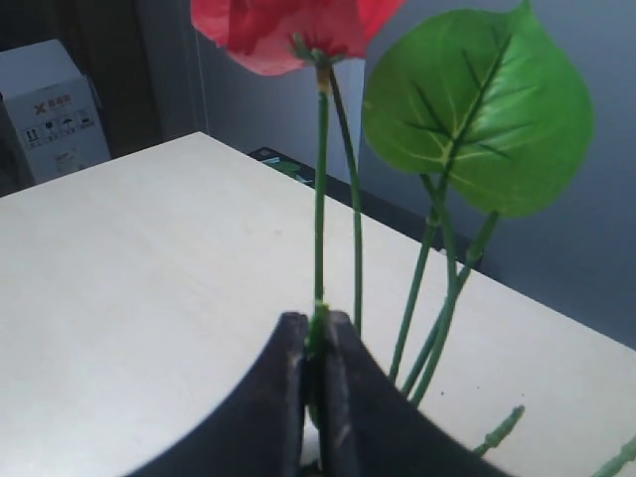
| viewer distance to point (208, 107) (inches) | 52 |
| distance camera to point (244, 342) (inches) | 15 |
| point (613, 103) observed depth (inches) | 23 |
| point (130, 451) to point (196, 353) straight line (inches) | 3 |
| point (244, 342) ↔ point (403, 281) distance (inches) | 6 |
